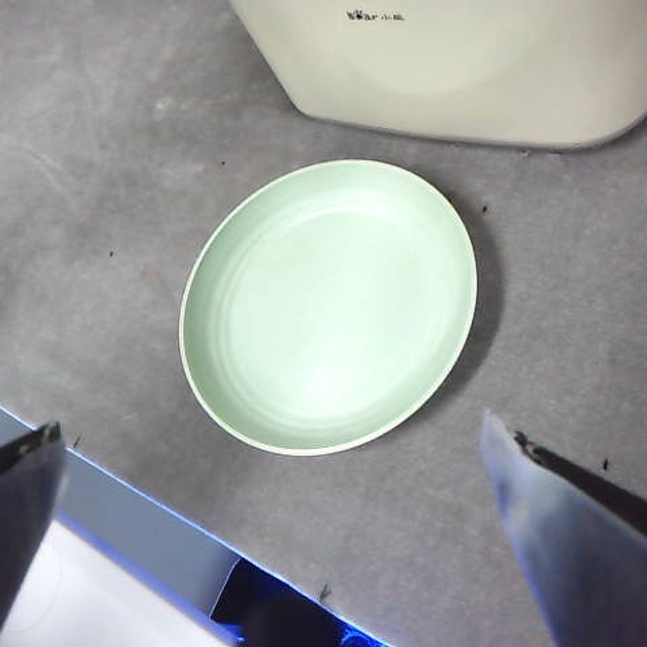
(1) Compute the depth of the round pale mint-green plate in camera coordinates. Report lengths in mm. Just the number.
Solution: 428
(2) Set the gripper width for the round pale mint-green plate: how wide is it, in mm? Just the number.
Solution: 195
